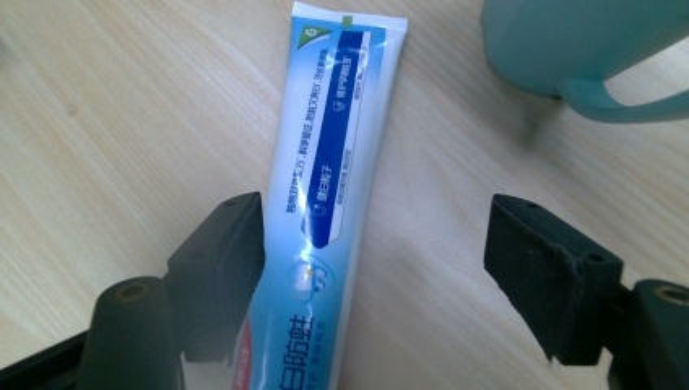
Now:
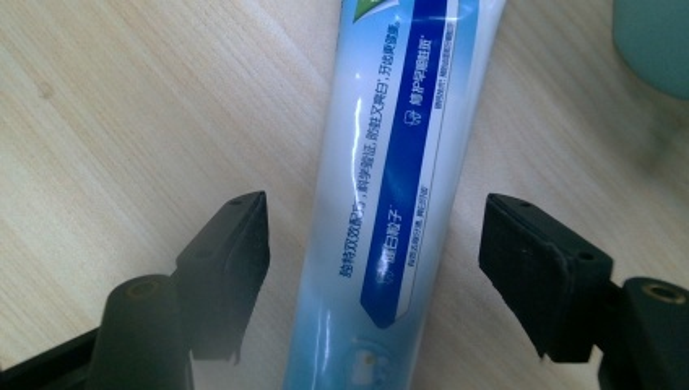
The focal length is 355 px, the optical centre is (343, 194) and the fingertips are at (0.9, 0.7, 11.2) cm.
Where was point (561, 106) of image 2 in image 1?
[456, 104]
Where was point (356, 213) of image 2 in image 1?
[298, 168]
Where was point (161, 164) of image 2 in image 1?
[156, 159]
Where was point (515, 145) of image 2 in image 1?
[425, 132]
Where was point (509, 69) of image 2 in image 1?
[415, 80]
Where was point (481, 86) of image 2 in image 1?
[391, 87]
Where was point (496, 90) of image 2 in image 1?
[406, 94]
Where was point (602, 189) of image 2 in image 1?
[494, 161]
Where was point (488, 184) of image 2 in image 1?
[408, 160]
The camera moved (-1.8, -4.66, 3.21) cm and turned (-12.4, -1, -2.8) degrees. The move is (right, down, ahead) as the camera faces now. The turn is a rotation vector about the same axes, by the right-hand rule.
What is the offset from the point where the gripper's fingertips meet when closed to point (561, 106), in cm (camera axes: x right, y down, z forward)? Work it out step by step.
Same point in image 1: (456, 104)
Lens distortion: small
With the camera's turn undone = (456, 104) rotated by (12.4, 1, 2.8) degrees = (479, 22)
Parallax in y = 22 - 106 = -84 px
Pixels from centre = 22 - 194 = -172 px
Depth = (focal length × move down - pixels from centre × move ahead) / parallax = (355 × (-4.66) - (-172) × 3.21) / (-84) = (-1654.3 - (-552.12)) / (-84) = -1102.18 / (-84) = 13.1 cm
Right of the camera = (x - centre x) × depth / focal length = (561 - 343) × 13.1 / 355 = 8.0 cm
Down from the camera = (y - centre y) × depth / focal length = (106 - 194) × 13.1 / 355 = -3.2 cm
From the fingertips = (right, down, depth) - fingertips = (8.0, -3.2, 13.1) - (0.9, 0.7, 11.2) = (7.1, -3.9, 1.9) cm
If I closed now, would that point be between the fingertips? no
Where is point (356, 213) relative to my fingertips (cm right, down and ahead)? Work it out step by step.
Same point in image 1: (298, 168)
Lens distortion: small
With the camera's turn undone = (298, 168) rotated by (12.4, 1, 2.8) degrees = (306, 86)
Parallax in y = 86 - 213 = -127 px
Pixels from centre = 86 - 194 = -108 px
Depth = (focal length × move down - pixels from centre × move ahead) / parallax = (355 × (-4.66) - (-108) × 3.21) / (-127) = (-1654.3 - (-346.68)) / (-127) = -1307.62 / (-127) = 10.3 cm
Right of the camera = (x - centre x) × depth / focal length = (356 - 343) × 10.3 / 355 = 0.4 cm
Down from the camera = (y - centre y) × depth / focal length = (213 - 194) × 10.3 / 355 = 0.6 cm
From the fingertips = (right, down, depth) - fingertips = (0.4, 0.6, 10.3) - (0.9, 0.7, 11.2) = (-0.5, -0.1, -0.9) cm
If I closed now, would that point be between the fingertips? yes
